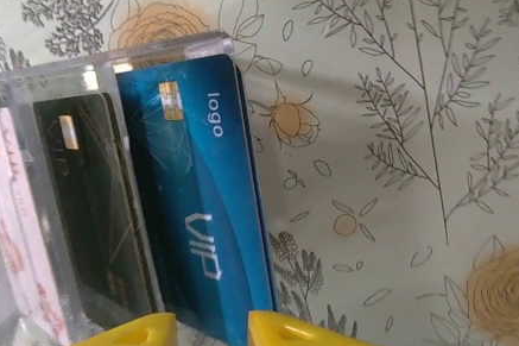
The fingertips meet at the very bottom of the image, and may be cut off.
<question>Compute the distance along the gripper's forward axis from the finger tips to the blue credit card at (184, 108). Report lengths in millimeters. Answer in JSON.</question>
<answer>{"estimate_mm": 51}</answer>
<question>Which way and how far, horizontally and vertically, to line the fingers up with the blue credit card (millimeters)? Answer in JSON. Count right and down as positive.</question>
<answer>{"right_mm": -7, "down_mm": -30}</answer>
